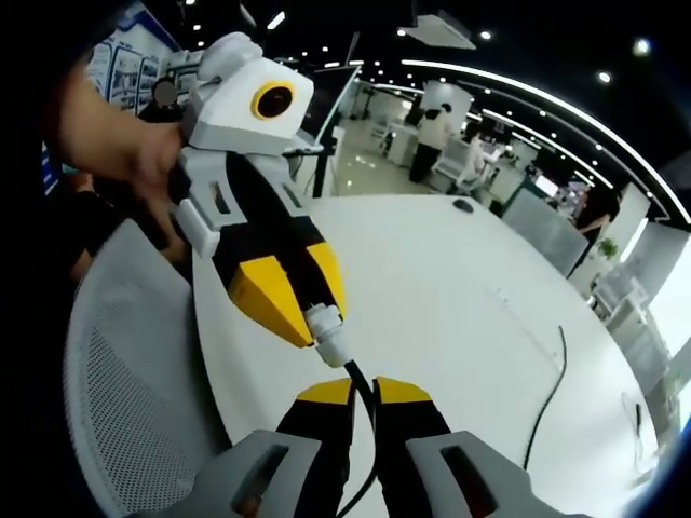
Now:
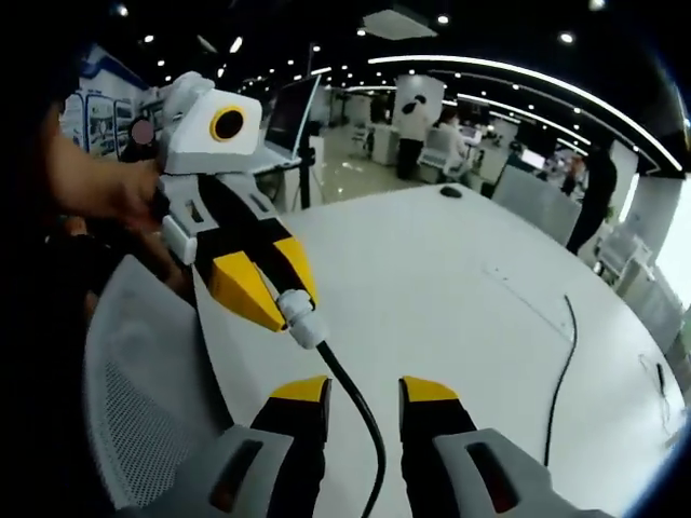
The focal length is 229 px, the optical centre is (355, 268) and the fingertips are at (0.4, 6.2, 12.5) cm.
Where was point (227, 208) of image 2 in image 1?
[257, 199]
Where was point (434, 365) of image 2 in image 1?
[427, 374]
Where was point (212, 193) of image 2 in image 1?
[240, 177]
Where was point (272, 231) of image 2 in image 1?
[305, 233]
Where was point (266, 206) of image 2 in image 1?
[299, 201]
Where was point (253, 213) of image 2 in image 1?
[285, 207]
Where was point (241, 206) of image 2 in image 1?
[273, 198]
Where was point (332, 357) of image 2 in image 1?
[358, 372]
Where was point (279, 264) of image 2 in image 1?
[310, 274]
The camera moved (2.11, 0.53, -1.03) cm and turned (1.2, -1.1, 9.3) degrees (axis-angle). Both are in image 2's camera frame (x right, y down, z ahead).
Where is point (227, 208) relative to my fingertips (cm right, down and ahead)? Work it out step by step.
Match in image 1: (257, 199)
Lens distortion: too large to triangulate
Depth ≈ 14.6 cm
Right of the camera ≈ -9.5 cm
Down from the camera ≈ -4.4 cm
From the fingertips = (right, down, depth) − fingertips = (-9.5, -4.4, 14.6) − (0.4, 6.2, 12.5) = (-9.9, -10.6, 2.1) cm
Would the fingertips close on that exact spot? no
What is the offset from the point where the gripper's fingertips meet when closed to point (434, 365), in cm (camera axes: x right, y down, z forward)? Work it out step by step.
Match in image 1: (427, 374)
Lens distortion: too large to triangulate
Depth ≈ 29.9 cm
Right of the camera ≈ 11.5 cm
Down from the camera ≈ 14.1 cm
From the fingertips = (right, down, depth) − fingertips = (11.5, 14.1, 29.9) − (0.4, 6.2, 12.5) = (11.1, 7.9, 17.4) cm
Would the fingertips close on that exact spot? no
